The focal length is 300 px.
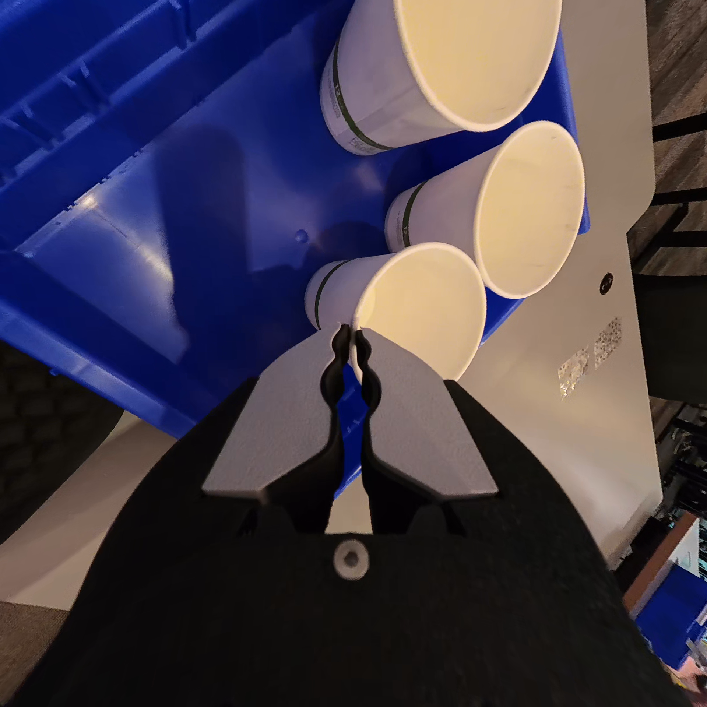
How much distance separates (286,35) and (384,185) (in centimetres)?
10.3

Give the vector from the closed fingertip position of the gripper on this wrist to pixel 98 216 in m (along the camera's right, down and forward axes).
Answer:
(-0.143, -0.067, 0.024)

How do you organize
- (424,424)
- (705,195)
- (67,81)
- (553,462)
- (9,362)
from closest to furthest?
(424,424), (67,81), (9,362), (553,462), (705,195)

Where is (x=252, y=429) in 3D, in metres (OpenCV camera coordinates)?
(-0.026, 0.019, 0.076)

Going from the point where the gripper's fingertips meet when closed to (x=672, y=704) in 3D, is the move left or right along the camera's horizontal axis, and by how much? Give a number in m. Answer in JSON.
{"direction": "right", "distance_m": 0.042}

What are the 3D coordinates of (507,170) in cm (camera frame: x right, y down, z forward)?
(8.5, -10.1, 16.4)

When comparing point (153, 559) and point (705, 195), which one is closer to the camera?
point (153, 559)

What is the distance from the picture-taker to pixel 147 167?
0.558 ft

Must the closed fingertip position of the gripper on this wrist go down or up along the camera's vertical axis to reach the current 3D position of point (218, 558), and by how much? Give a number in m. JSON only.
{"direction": "down", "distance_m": 0.043}

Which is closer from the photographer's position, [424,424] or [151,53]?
[424,424]

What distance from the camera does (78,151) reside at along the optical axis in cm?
13.2

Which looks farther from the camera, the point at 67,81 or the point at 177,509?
the point at 67,81

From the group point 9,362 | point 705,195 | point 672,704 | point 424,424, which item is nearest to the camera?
point 672,704

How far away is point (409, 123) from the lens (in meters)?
0.147

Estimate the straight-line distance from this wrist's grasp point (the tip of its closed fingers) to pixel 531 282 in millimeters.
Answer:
125

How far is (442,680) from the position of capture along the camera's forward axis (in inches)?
1.48

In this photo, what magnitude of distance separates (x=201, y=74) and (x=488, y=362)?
362 millimetres

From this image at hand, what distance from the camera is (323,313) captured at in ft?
0.603

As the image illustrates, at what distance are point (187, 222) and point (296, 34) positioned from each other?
132mm

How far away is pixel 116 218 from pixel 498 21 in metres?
0.219

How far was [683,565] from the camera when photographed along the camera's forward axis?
118.4 cm

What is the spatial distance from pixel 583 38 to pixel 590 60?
0.071 feet

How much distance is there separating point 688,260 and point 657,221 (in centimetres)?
65.9

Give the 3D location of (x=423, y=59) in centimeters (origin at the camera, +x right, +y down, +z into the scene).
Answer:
(3.0, -12.5, 12.6)

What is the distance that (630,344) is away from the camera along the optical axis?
0.598 m

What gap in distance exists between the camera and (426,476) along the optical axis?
0.066m

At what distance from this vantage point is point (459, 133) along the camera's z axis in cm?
21.1
